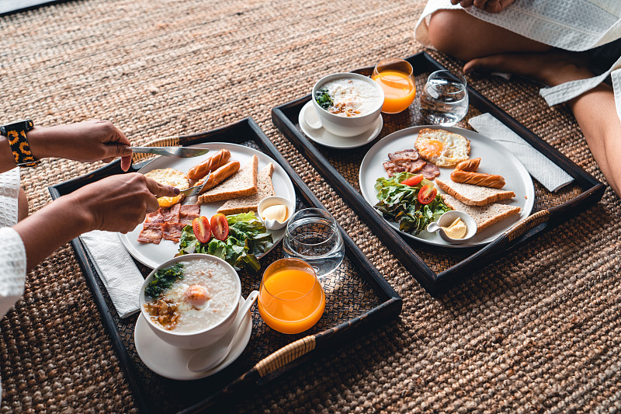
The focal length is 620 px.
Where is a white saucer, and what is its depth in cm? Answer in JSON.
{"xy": [180, 357], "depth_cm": 76.5}
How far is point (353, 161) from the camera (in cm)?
105.4
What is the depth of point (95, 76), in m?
1.310
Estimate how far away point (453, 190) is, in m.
0.967
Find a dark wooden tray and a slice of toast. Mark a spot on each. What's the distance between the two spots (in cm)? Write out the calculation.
Dark wooden tray: at (418, 252), depth ≈ 92.0 cm
Slice of toast: at (482, 211), depth ≈ 94.7 cm
Difference in the image plane ≈ 11.9 cm
Depth difference = 94.7 - 92.0 = 2.7 cm
Straight-line distance = √(difference in the image plane² + depth difference²) = √(11.9² + 2.7²) = 12.2 cm
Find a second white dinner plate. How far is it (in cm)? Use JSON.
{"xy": [208, 209], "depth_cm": 94.9}
